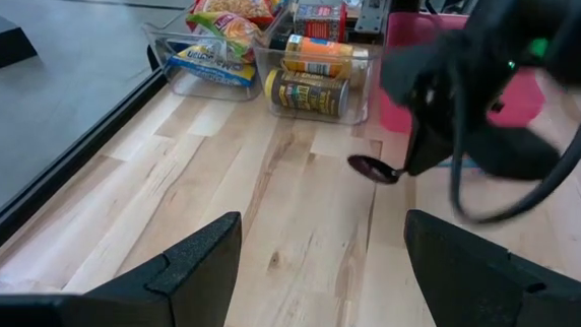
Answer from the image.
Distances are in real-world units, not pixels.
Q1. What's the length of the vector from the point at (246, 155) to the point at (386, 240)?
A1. Approximately 7.8 in.

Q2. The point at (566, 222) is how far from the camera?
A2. It's 12.9 in away.

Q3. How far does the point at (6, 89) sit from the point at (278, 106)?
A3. The distance is about 110.3 in.

